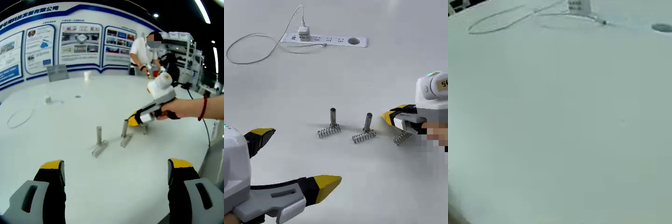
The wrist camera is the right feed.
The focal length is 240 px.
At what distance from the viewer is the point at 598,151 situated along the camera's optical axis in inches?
6.56

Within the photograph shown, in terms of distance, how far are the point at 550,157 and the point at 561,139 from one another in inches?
0.76

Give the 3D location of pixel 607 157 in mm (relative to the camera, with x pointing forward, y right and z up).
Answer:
(161, 33, -32)

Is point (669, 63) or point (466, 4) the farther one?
point (466, 4)

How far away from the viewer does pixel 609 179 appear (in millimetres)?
147

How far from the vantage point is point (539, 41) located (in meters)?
0.353

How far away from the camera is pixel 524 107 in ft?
0.733

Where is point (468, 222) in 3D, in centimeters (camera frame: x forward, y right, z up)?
(11.0, -5.0, -5.7)

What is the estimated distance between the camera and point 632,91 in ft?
0.712

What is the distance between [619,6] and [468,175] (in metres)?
0.450

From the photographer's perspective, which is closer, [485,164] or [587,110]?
[485,164]

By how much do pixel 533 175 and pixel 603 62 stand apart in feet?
0.547

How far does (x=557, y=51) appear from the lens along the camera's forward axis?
314mm

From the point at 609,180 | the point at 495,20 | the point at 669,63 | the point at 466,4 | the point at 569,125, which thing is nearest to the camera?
the point at 609,180

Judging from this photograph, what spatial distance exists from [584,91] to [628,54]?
3.66 inches

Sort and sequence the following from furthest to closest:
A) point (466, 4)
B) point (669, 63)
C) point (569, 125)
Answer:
1. point (466, 4)
2. point (669, 63)
3. point (569, 125)

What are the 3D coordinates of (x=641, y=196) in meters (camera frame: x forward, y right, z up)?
(0.132, 0.048, -0.051)

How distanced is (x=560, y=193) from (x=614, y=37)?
10.05 inches

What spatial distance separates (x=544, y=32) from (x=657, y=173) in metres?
0.311

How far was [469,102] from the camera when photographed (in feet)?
0.816

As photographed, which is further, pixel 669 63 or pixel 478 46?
pixel 478 46

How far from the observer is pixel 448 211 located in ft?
0.313

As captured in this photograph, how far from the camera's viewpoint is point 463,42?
42.8 cm
